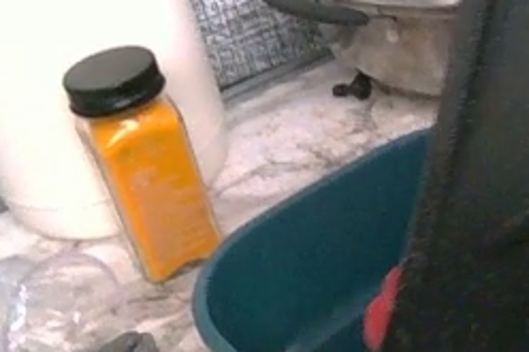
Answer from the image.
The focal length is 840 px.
(1) What's the actual width across the black cap?
Solution: 4.0 centimetres or so.
(2) distance from camera to the black cap?
Solution: Depth: 35.8 centimetres.
